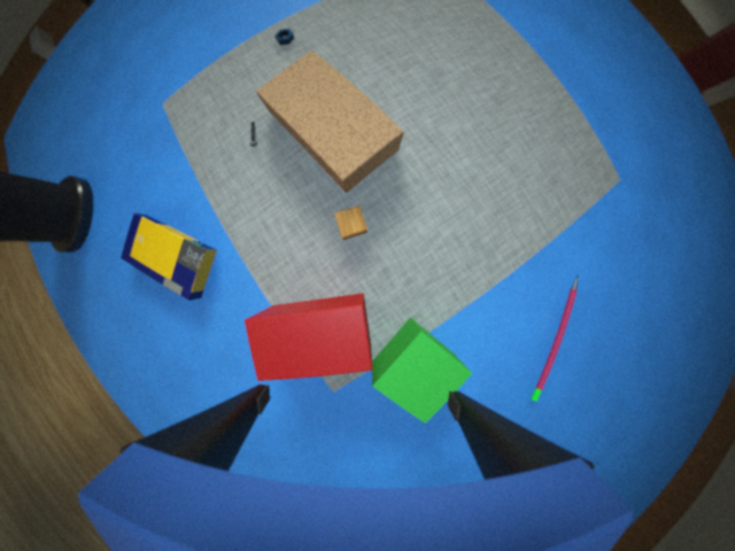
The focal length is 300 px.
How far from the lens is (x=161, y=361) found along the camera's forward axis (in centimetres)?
23.2

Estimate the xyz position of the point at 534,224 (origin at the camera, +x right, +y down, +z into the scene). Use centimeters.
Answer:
(14.4, -4.4, 22.5)

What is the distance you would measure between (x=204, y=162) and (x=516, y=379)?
33.9 cm

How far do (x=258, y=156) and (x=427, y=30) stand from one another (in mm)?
204

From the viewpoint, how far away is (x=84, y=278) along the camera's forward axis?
0.23m

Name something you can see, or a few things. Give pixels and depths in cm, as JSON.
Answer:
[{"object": "bolt", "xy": [253, 134], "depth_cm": 21.6}, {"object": "cube", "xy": [350, 223], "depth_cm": 20.6}, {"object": "pen", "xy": [556, 341], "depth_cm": 22.6}, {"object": "box", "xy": [310, 339], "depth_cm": 16.7}, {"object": "nut", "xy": [284, 33], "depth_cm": 21.1}]

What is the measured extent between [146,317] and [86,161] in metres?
0.21

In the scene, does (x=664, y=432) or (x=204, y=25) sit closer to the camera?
(x=204, y=25)

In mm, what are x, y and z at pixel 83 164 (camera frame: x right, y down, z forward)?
(-341, -133, 220)

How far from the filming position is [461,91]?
0.718 ft

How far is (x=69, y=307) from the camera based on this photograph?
0.23m

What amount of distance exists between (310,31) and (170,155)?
0.18m

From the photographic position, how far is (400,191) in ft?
0.73

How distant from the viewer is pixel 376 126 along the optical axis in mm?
184

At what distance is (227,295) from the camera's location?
22.8 centimetres

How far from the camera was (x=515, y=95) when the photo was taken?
219 millimetres
